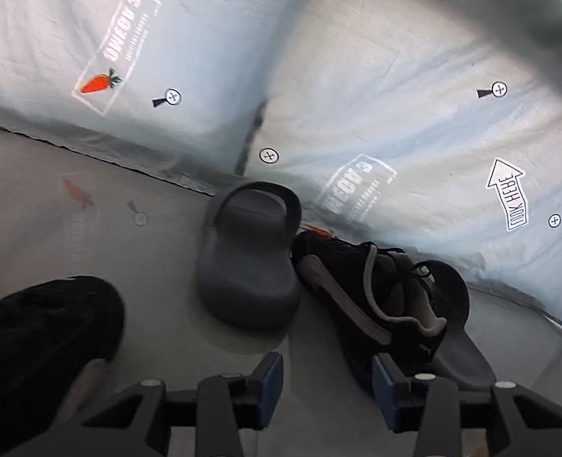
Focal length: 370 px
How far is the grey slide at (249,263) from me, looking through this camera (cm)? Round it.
The grey slide at (249,263) sits about 34 cm away.

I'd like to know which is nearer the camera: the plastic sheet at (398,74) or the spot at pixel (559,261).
The plastic sheet at (398,74) sits closer.

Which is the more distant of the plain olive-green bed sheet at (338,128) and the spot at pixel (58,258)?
No plain olive-green bed sheet in view, so I can't say.

